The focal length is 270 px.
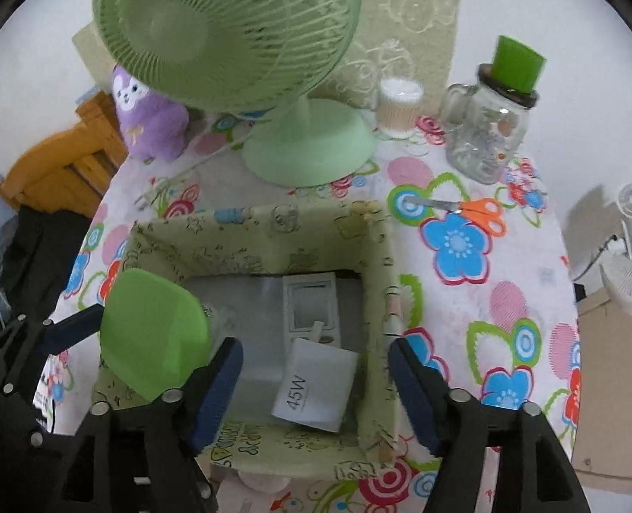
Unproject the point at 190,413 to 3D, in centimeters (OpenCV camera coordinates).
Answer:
(-3.8, 4.7, 6.4)

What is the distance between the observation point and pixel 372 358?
0.146 meters

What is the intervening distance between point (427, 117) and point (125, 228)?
47.3 cm

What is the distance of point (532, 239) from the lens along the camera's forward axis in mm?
241

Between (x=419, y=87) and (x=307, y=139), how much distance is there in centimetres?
16.1

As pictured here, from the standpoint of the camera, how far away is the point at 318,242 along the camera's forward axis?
0.182 metres

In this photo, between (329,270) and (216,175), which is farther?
(216,175)

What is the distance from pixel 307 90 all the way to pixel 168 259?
181 mm

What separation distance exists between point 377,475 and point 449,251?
215 mm

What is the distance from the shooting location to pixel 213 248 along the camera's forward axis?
189 mm

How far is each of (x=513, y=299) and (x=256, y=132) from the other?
364mm

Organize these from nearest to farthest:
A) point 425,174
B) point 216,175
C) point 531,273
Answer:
point 531,273 → point 425,174 → point 216,175

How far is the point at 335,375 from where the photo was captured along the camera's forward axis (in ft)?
0.508

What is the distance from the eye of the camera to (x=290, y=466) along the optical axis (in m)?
0.099

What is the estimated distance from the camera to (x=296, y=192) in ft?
0.962

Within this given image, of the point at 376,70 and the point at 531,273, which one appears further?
the point at 376,70

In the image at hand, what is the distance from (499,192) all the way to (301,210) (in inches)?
10.73

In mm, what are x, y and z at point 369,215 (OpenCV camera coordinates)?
(32, -25, 156)

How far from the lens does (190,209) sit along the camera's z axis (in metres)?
0.302

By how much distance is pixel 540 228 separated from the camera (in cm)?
24.6

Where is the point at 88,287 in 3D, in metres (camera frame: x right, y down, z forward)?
(-0.319, 0.036, 0.270)

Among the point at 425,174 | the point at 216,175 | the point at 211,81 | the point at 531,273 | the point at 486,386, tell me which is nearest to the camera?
the point at 211,81

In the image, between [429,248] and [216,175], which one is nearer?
[429,248]
